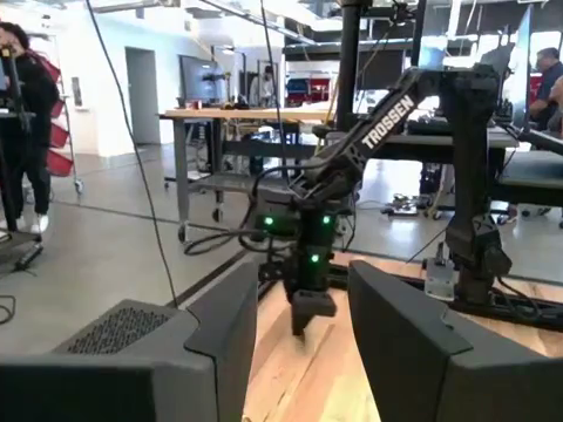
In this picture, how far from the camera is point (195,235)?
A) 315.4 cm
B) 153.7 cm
A)
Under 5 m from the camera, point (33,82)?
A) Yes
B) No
A)
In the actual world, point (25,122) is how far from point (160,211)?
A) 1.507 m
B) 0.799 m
A)
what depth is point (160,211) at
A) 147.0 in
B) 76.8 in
A)
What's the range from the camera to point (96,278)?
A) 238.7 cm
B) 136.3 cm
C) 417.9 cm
A)
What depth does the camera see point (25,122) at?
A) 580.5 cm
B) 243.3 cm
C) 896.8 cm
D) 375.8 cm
B)
